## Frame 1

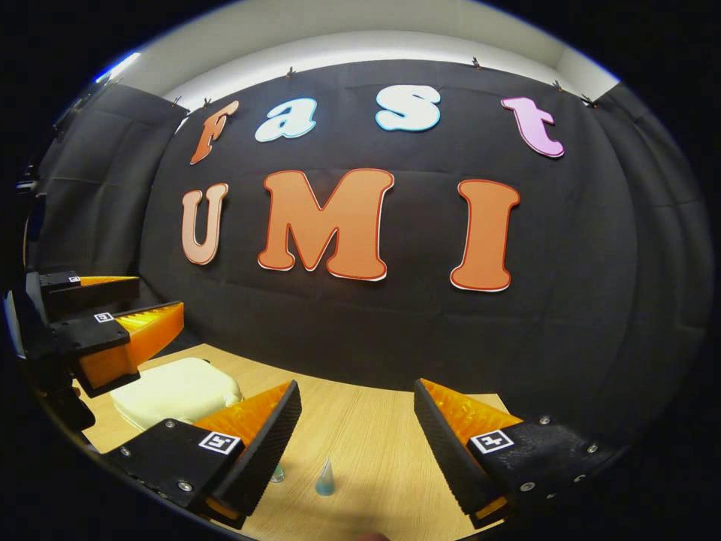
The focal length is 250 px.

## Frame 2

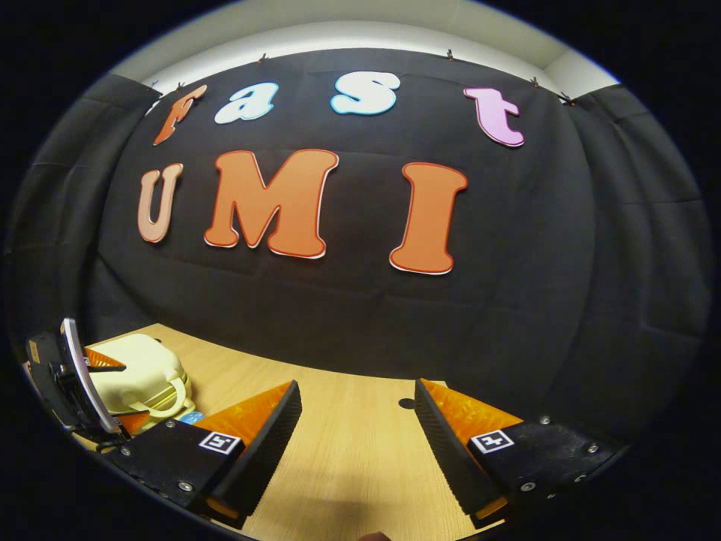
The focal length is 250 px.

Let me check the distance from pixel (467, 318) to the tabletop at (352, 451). Estimated: 0.458m.
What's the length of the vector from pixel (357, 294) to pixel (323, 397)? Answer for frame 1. I'd say 0.350m.
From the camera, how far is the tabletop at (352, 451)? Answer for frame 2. 0.348m.
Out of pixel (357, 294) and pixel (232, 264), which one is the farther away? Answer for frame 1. Pixel (232, 264) is further.
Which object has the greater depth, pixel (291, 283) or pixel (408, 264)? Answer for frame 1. Pixel (291, 283), by depth.
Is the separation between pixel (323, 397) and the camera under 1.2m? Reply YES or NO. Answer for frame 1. YES
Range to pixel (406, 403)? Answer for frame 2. Around 0.536m.
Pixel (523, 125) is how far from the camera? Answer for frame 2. Somewhere near 0.447m.
